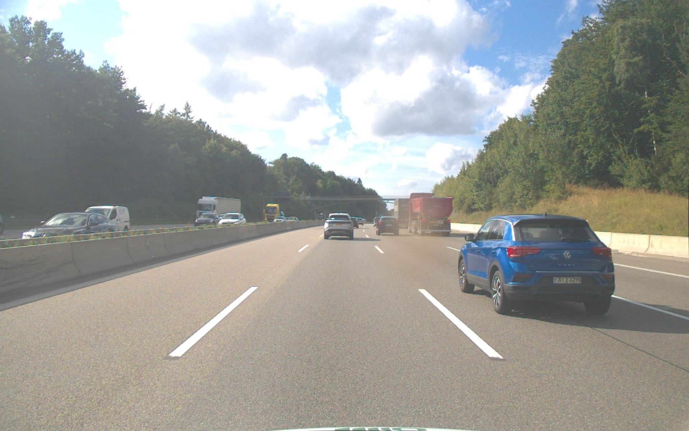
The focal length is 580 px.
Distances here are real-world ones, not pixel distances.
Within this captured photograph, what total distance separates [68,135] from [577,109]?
58.6 metres

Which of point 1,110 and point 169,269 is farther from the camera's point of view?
point 1,110

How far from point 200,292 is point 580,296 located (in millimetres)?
7079

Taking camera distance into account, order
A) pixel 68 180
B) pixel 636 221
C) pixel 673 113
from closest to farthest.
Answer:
pixel 636 221
pixel 673 113
pixel 68 180

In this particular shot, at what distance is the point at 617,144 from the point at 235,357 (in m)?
58.2

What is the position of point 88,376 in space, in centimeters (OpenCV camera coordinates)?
(-251, 150, 555)

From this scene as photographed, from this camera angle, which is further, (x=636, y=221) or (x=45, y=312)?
(x=636, y=221)

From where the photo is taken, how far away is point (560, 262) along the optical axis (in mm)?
7514

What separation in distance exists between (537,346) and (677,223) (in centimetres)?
2823

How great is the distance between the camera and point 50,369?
18.6ft

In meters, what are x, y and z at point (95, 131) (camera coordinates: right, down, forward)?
(-34.78, -10.42, 79.34)

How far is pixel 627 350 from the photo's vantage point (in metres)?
6.82

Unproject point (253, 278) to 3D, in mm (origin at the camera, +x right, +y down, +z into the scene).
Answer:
(-2325, 1522, 13883)

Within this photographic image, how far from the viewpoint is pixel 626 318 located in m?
8.31

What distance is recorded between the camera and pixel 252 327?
791 centimetres

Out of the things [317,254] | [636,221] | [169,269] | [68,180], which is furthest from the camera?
[68,180]

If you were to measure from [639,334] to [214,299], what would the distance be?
22.6ft

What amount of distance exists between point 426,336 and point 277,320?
7.63 feet

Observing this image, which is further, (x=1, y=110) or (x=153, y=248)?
(x=1, y=110)

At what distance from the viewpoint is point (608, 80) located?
5874 cm

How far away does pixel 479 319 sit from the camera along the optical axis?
8621mm

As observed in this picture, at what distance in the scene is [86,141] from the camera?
2800 inches

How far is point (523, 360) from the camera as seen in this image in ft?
20.4
